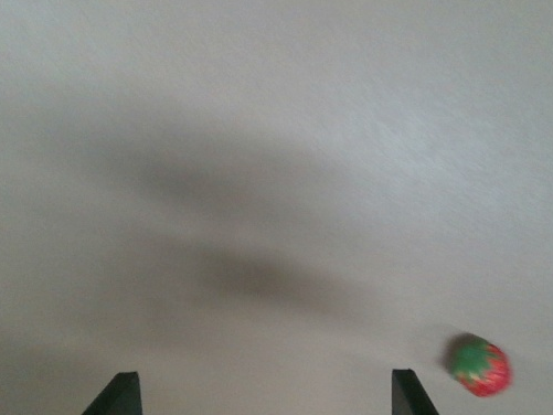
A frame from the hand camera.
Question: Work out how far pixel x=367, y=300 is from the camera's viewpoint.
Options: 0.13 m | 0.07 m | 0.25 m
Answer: 0.25 m

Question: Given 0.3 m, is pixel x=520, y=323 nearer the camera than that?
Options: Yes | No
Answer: Yes

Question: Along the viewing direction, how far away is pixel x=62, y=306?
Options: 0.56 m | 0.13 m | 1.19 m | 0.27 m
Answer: 0.27 m

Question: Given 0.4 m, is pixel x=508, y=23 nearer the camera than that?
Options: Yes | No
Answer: Yes

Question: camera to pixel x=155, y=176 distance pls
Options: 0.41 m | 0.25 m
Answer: 0.25 m

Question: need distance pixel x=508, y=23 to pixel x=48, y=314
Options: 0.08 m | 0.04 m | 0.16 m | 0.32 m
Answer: 0.32 m

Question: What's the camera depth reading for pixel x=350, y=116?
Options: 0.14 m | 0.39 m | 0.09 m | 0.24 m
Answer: 0.24 m

